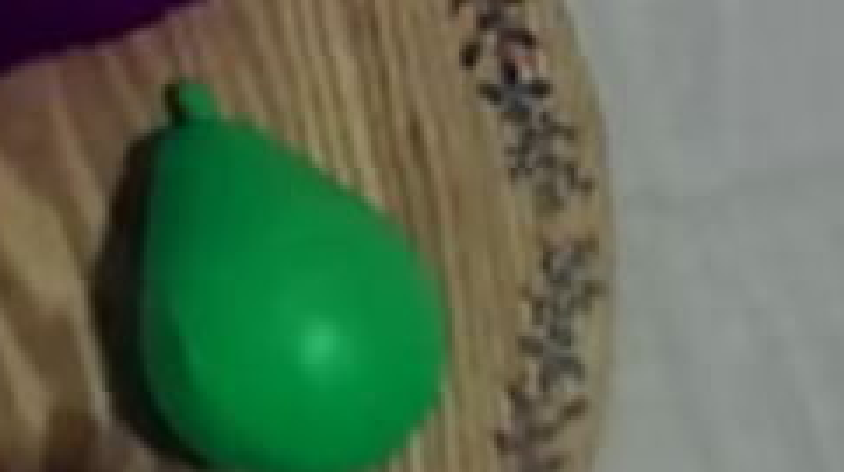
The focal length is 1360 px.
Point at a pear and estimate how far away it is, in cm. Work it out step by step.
Position in the image: (295, 305)
Edges: (143, 233), (423, 426)
Apparent size = √((423 − 143)² + (426 − 233)²) = 340 px
True size ≈ 7.4 cm
Depth = focal length × true size / apparent size = 1360 × 7.4 / 340 = 29.6 cm
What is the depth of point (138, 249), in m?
0.328
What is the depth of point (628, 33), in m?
0.379
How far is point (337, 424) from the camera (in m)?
0.281
